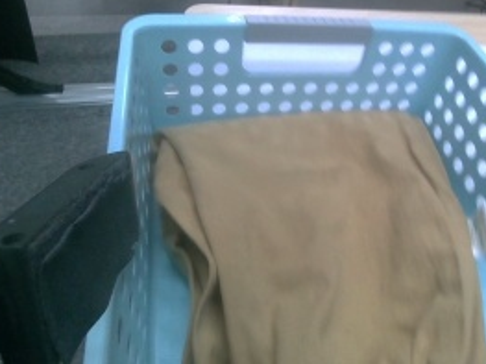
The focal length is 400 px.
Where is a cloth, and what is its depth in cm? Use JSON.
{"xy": [316, 231], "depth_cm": 21.3}
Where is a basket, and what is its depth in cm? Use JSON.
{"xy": [207, 67], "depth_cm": 24.3}
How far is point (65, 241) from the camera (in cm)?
6.5
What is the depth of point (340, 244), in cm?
21.0
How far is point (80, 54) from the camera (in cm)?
129.0
